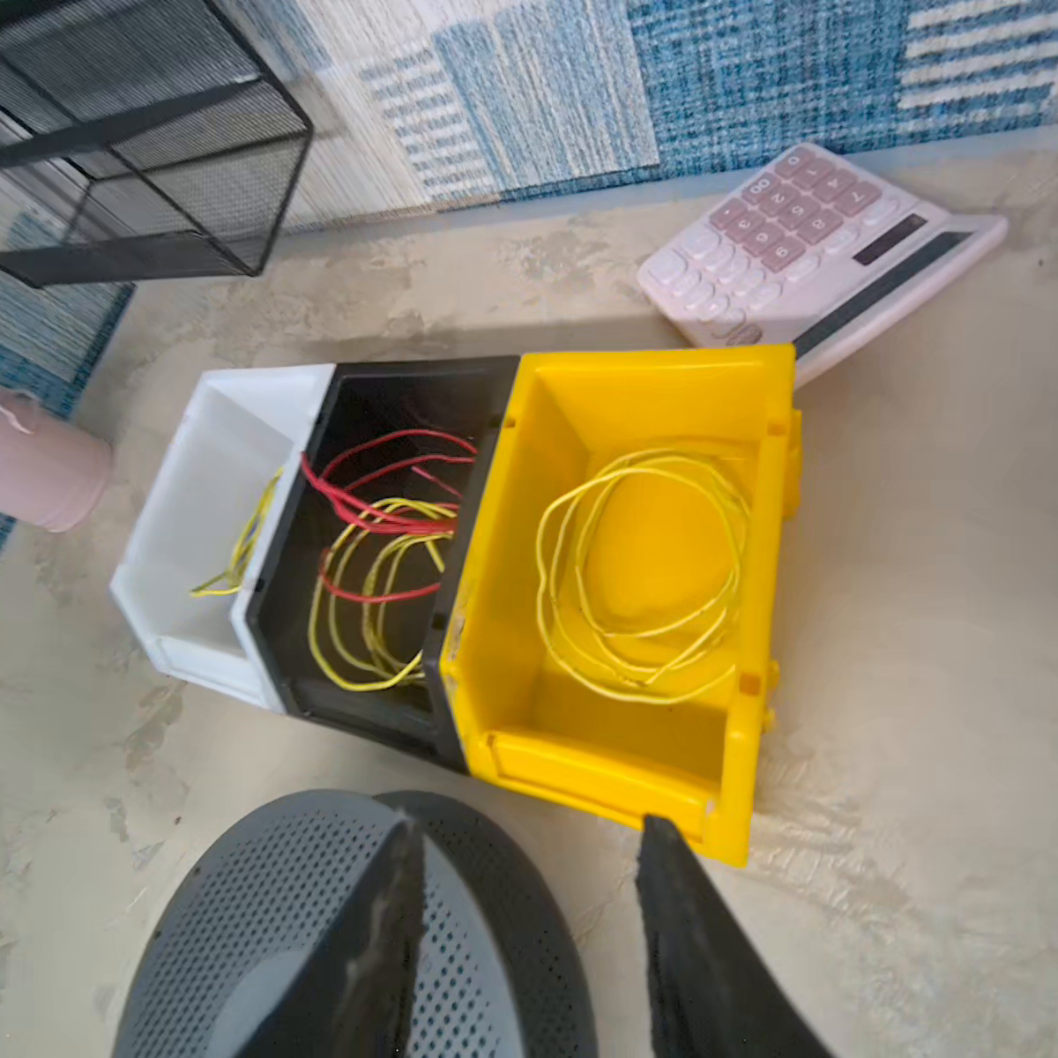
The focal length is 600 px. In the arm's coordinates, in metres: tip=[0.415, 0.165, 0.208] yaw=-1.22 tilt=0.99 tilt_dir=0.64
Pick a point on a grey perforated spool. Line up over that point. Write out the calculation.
Grey perforated spool: pixel (256, 901)
Where the gripper would land: (711, 847)
Error right in the picture: about -0.183 m
Error up in the picture: about -0.017 m
Picture right, in the arm's axes = (cos(yaw), sin(yaw)) = (cos(-1.22), sin(-1.22)) = (0.344, -0.939)
Picture up, in the arm's axes = (-sin(yaw), cos(yaw)) = (0.939, 0.344)
Move = error right * picture right + error up * picture up = -0.183 * (0.344, -0.939) + (-0.017) * (0.939, 0.344) = (-0.079, 0.166) m
New position = tip + move = (0.415, 0.165) + (-0.079, 0.166) = (0.336, 0.331) m
Length of the move = sqrt((-0.079)^2 + 0.166^2) = 0.184 m
Lined up before the move (within 0.02 m)? 0.184 >= 0.02, so no
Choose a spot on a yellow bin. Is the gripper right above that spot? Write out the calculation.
Yellow bin: pixel (614, 758)
Where the gripper would land: (711, 847)
Error right in the picture: about -0.028 m
Error up in the picture: about 0.031 m
Picture right, in the arm's axes = (cos(yaw), sin(yaw)) = (cos(-1.22), sin(-1.22)) = (0.344, -0.939)
Picture up, in the arm's axes = (-sin(yaw), cos(yaw)) = (0.939, 0.344)
Move = error right * picture right + error up * picture up = -0.028 * (0.344, -0.939) + 0.031 * (0.939, 0.344) = (0.019, 0.037) m
New position = tip + move = (0.415, 0.165) + (0.019, 0.037) = (0.434, 0.202) m
Length of the move = sqrt(0.019^2 + 0.037^2) = 0.042 m
Lined up (within 0.02 m)? 0.042 >= 0.02, so no
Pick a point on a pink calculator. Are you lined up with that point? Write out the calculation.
Pink calculator: pixel (820, 251)
Where the gripper would land: (711, 847)
Error right in the picture: about 0.095 m
Error up in the picture: about 0.251 m
Picture right, in the arm's axes = (cos(yaw), sin(yaw)) = (cos(-1.22), sin(-1.22)) = (0.344, -0.939)
Picture up, in the arm's axes = (-sin(yaw), cos(yaw)) = (0.939, 0.344)
Move = error right * picture right + error up * picture up = 0.095 * (0.344, -0.939) + 0.251 * (0.939, 0.344) = (0.268, -0.003) m
New position = tip + move = (0.415, 0.165) + (0.268, -0.003) = (0.683, 0.162) m
Length of the move = sqrt(0.268^2 + (-0.003)^2) = 0.268 m
Lined up (within 0.02 m)? 0.268 >= 0.02, so no
